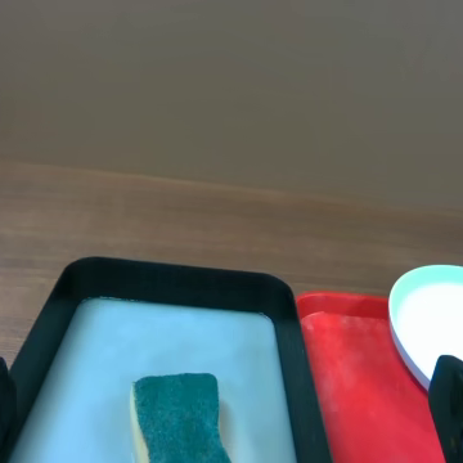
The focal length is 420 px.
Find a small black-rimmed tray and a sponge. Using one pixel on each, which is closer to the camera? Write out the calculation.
Small black-rimmed tray: at (140, 319), depth ~ 34.7 cm
Sponge: at (175, 400), depth ~ 25.2 cm
Depths: 25.2 < 34.7
Closer: sponge
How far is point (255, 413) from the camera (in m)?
0.283
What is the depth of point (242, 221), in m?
0.526
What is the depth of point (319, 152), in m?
0.593
